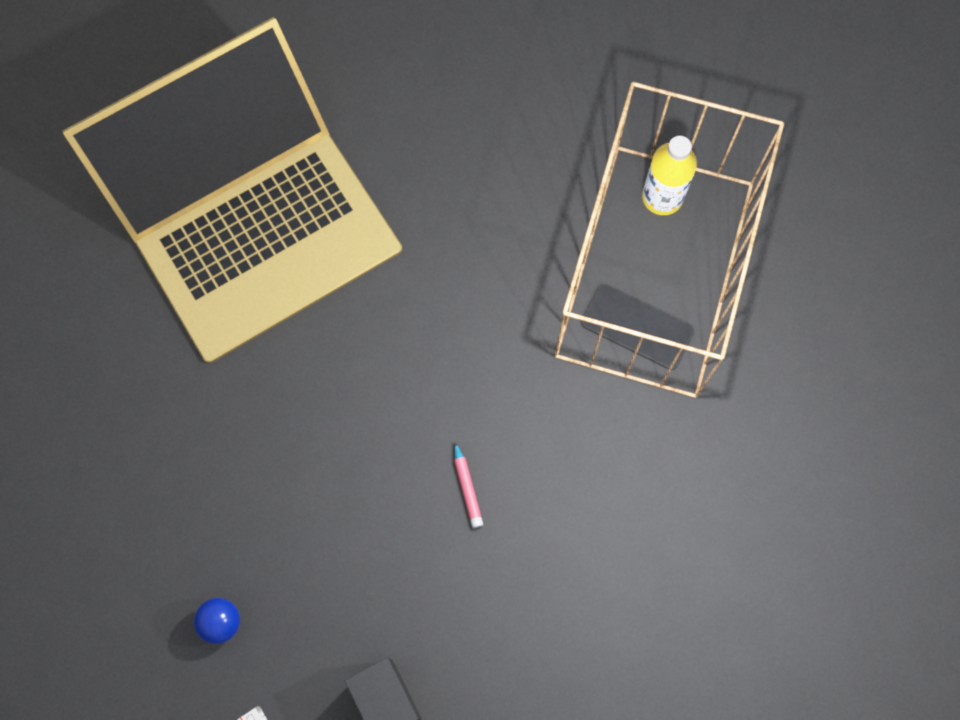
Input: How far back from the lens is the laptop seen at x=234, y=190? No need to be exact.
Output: About 1.8 m from the camera.
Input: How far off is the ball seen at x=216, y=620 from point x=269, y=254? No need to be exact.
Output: The distance is about 0.5 m.
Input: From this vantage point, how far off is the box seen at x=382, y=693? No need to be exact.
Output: The camera is 1.5 m from the box seen at x=382, y=693.
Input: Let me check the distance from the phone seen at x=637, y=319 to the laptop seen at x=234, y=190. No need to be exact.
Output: 0.6 m or so.
